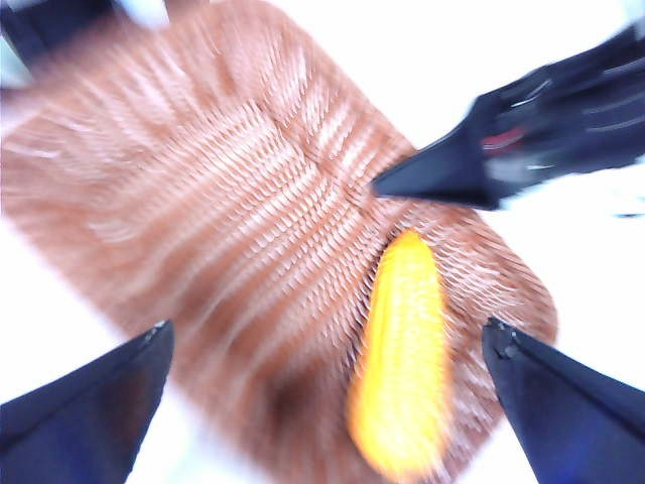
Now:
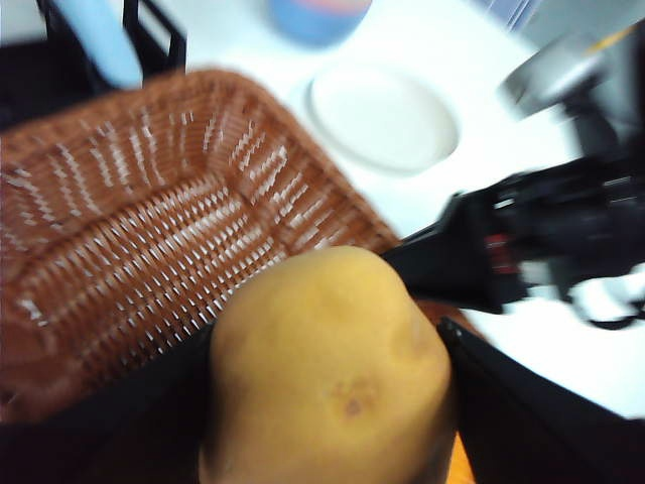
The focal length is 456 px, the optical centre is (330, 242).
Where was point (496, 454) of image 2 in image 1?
on the gripper
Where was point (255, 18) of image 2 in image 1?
out of view
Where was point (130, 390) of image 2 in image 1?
on the gripper
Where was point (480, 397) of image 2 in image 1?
on the gripper
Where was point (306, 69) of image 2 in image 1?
out of view
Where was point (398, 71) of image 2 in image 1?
out of view
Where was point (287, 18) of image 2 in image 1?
out of view
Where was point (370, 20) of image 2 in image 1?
out of view
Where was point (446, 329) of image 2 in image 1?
on the gripper
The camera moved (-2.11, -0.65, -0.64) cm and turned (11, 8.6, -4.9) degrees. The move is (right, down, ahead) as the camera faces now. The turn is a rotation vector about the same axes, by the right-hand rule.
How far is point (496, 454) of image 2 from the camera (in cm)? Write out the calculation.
In image 1: it moves with the camera, so can't triangulate
Estimated depth ≈ 9.7 cm
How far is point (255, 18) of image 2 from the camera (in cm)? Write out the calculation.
In image 1: out of view, so can't triangulate
Estimated depth ≈ 66.9 cm
